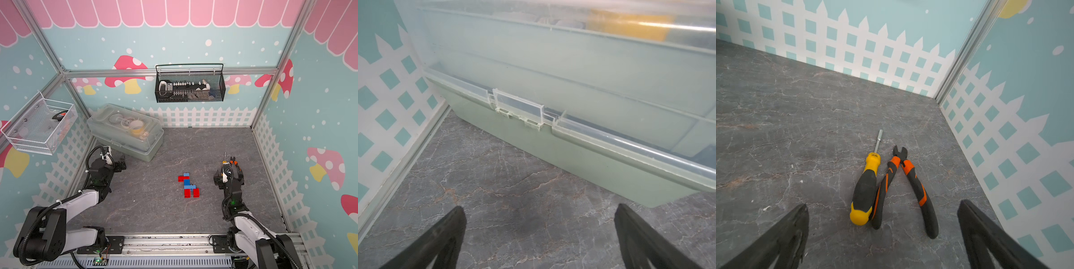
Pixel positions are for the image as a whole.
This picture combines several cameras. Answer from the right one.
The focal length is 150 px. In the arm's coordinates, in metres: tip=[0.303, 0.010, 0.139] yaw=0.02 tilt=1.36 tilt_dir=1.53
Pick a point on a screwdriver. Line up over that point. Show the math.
Screwdriver: at (866, 186)
Spot straight below the gripper: (850, 267)
Offset right in the picture: about 0.004 m
Offset up in the picture: about 0.078 m
Picture right, in the arm's axes = (cos(yaw), sin(yaw)) = (cos(0.02), sin(0.02)) = (1.000, 0.020)
Picture up, in the arm's axes = (-sin(yaw), cos(yaw)) = (-0.020, 1.000)
Move = offset right * picture right + offset up * picture up = 0.004 * (1.000, 0.020) + 0.078 * (-0.020, 1.000) = (0.002, 0.078) m
Goal = tip + move = (0.303, 0.010) + (0.002, 0.078) = (0.305, 0.088) m
Distance to move = sqrt(0.002^2 + 0.078^2) = 0.078 m
Lined up to begin with (within 0.02 m)? 0.078 >= 0.02, so no
